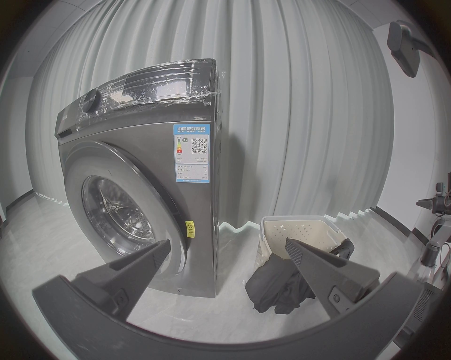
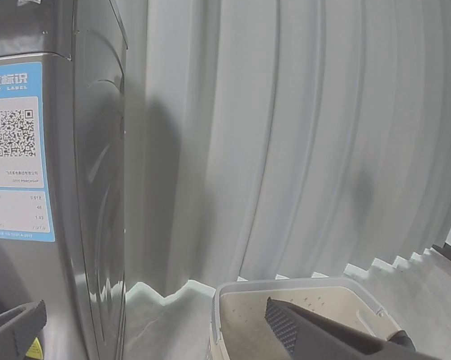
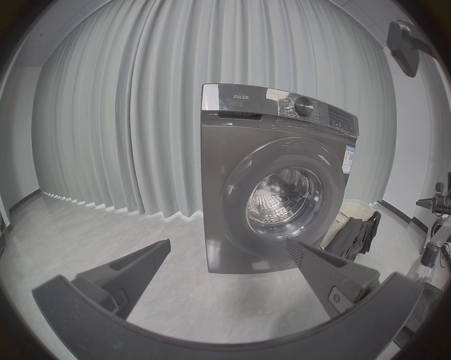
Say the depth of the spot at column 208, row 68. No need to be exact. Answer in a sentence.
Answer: The spot at column 208, row 68 appears at a camera distance of 647 millimeters.
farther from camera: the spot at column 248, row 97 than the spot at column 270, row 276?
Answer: No.
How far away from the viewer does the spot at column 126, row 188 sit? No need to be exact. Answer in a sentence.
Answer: The spot at column 126, row 188 has a depth from the camera of 915 millimeters.
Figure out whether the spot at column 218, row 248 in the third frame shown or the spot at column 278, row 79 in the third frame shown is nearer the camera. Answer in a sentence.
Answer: Of the spot at column 278, row 79 in the third frame shown and the spot at column 218, row 248 in the third frame shown, the lower depth value goes to the spot at column 218, row 248 in the third frame shown.
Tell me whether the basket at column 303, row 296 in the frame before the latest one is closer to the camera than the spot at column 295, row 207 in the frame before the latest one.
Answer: Yes.
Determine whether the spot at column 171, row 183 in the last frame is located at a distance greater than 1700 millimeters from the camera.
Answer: No.
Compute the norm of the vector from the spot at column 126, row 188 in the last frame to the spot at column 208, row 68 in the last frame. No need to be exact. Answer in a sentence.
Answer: distance from the spot at column 126, row 188 in the last frame to the spot at column 208, row 68 in the last frame is roughly 1173 millimeters
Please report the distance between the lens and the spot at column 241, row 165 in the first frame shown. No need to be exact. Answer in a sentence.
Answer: The camera is separated from the spot at column 241, row 165 in the first frame shown by 767 millimeters.
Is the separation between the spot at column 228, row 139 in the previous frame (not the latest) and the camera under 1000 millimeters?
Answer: Yes.
